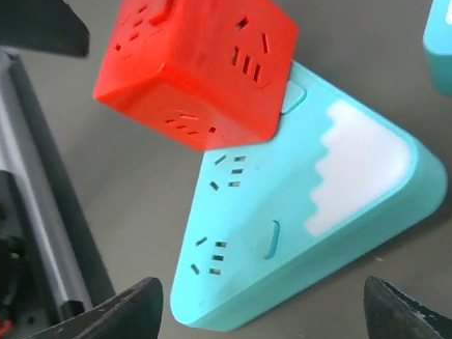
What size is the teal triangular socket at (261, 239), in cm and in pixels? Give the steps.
Physical size ≈ 12.6 cm
Opposite edges: (180, 323), (383, 117)
Size in the image = √((383 - 180)² + (323 - 117)²) = 289 px
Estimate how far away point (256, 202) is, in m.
0.178
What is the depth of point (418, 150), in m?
0.138
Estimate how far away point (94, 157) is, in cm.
30.5
